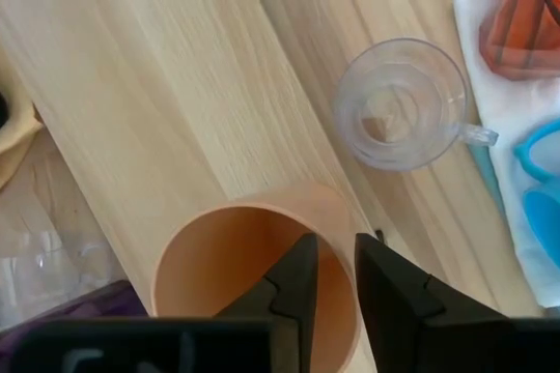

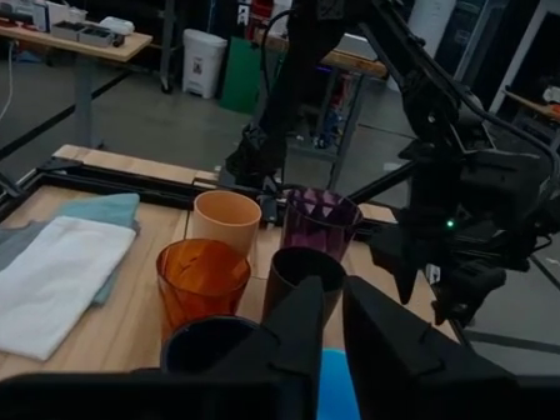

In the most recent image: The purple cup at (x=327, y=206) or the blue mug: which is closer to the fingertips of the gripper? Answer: blue mug
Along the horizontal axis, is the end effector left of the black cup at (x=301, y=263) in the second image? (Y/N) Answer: N
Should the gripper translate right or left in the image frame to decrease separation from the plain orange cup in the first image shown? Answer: left
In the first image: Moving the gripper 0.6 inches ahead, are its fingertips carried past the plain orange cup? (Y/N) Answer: N
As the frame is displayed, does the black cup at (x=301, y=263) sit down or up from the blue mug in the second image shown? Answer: up
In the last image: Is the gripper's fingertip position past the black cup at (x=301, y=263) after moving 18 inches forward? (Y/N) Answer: Y
